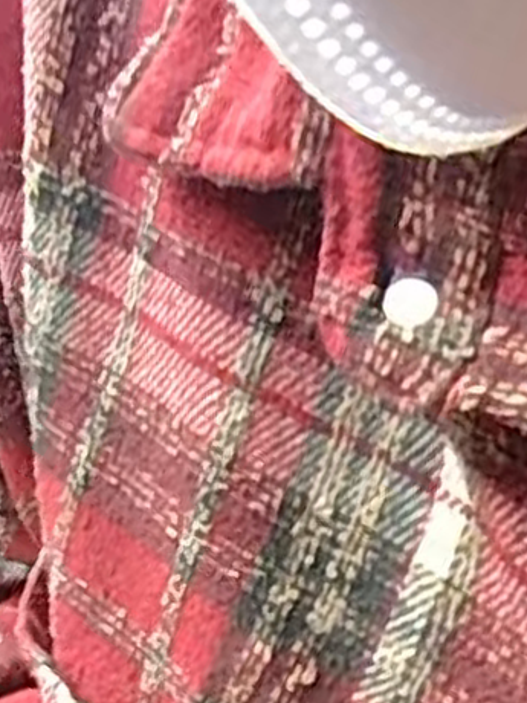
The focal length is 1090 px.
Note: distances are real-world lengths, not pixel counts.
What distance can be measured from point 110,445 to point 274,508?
43 millimetres

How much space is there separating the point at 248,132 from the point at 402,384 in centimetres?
5.2

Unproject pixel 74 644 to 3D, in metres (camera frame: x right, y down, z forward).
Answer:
(-0.043, 0.066, 0.238)

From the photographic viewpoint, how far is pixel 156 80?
0.214 meters

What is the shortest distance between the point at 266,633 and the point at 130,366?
0.065 m

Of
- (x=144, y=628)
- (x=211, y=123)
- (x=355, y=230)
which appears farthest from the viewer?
(x=144, y=628)

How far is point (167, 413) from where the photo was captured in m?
0.227

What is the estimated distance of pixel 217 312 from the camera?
0.220 m

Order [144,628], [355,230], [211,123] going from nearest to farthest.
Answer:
[355,230] → [211,123] → [144,628]

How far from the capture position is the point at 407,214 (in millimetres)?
181

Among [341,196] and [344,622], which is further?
[344,622]

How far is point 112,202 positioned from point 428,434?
3.39 inches

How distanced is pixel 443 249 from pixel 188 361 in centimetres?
6.3

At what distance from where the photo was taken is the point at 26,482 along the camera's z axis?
32.3 cm

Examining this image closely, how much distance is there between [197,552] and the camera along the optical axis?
0.217 meters

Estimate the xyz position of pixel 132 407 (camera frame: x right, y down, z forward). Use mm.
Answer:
(-28, 12, 234)

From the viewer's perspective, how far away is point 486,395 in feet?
0.561

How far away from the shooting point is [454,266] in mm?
180

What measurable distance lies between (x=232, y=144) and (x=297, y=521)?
7.2 cm

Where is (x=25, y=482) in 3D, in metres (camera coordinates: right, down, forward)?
(-0.072, 0.039, 0.324)

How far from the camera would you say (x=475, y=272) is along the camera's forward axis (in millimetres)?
181
